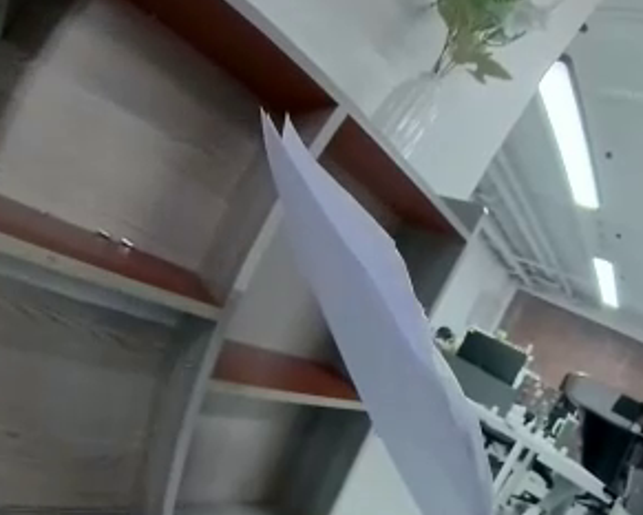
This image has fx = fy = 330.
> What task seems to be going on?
Handling paper near a shelf
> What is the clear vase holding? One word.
Plant
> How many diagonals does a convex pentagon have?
Five diagonals
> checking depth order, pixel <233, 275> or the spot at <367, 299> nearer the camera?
The spot at <367, 299>.
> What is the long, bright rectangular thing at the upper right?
It is a ceiling light.
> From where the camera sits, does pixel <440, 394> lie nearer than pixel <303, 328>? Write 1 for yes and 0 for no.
1
